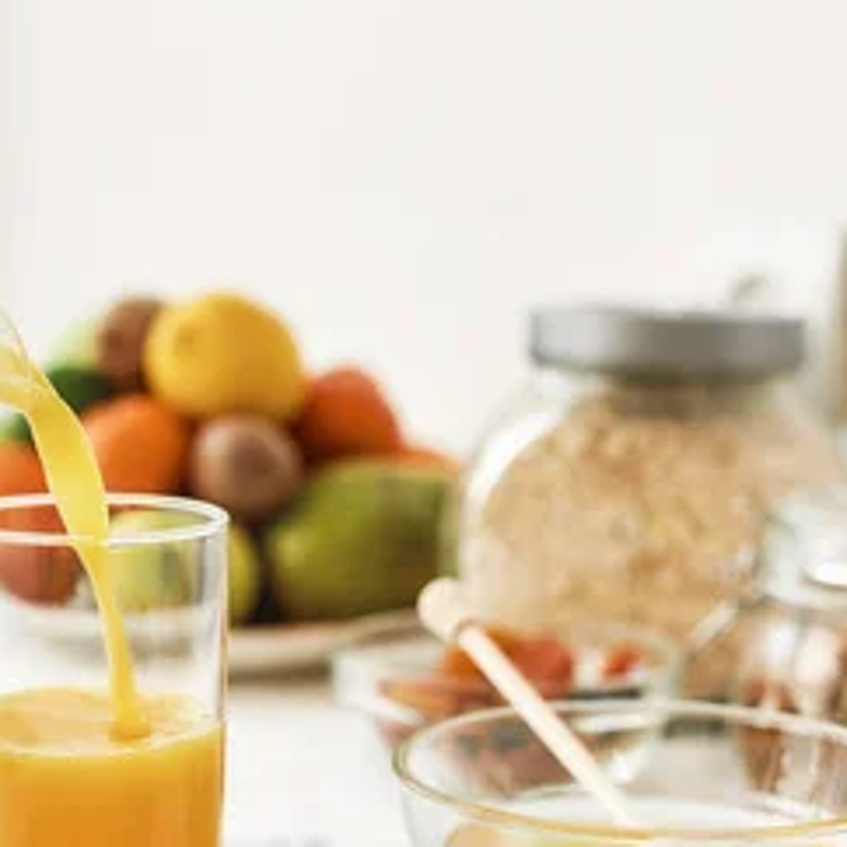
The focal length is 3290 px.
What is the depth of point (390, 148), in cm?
134.9
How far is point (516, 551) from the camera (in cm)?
102.0
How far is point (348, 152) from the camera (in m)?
1.382
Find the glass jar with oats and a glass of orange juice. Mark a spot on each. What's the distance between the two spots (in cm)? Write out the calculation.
Glass jar with oats: at (638, 474), depth ≈ 100.3 cm
Glass of orange juice: at (85, 810), depth ≈ 72.0 cm
Gap in the image plane ≈ 17.7 cm
Depth gap = 100.3 - 72.0 = 28.3 cm
Total distance = sqrt(gap in the image plane^2 + depth gap^2) = sqrt(17.7^2 + 28.3^2) = 33.4 cm
